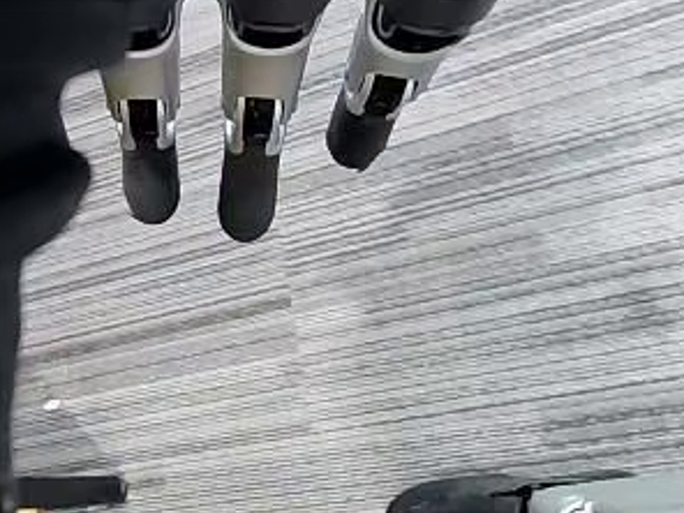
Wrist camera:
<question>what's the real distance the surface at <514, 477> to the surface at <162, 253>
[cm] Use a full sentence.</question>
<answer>The real-world distance between the surface at <514, 477> and the surface at <162, 253> is approximately 35.8cm.</answer>
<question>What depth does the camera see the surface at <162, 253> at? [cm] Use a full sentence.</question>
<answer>The distance between the lens and the surface at <162, 253> is 66.6cm.</answer>
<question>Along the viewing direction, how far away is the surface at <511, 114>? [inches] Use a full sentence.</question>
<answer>The camera is separated from the surface at <511, 114> by 24.6in.</answer>
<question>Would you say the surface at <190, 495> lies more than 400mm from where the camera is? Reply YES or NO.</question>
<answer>YES.</answer>
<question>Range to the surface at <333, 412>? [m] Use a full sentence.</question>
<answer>Seen from the camera, the surface at <333, 412> lies at a depth of 0.594m.</answer>
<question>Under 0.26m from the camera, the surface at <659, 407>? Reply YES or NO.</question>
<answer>NO.</answer>
